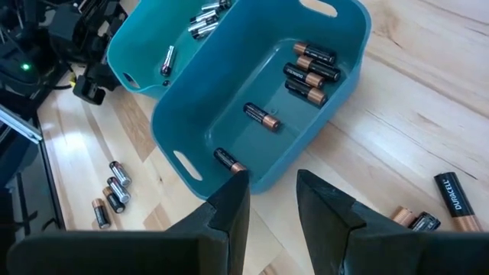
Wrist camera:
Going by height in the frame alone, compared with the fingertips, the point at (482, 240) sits lower.
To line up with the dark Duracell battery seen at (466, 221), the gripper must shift right.
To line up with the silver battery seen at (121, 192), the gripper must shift left.
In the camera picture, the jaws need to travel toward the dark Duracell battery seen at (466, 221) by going down.
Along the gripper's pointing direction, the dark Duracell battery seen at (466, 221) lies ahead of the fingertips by 5 cm.
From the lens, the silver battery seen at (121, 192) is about 36 cm away.
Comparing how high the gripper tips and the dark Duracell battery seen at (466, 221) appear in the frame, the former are higher.
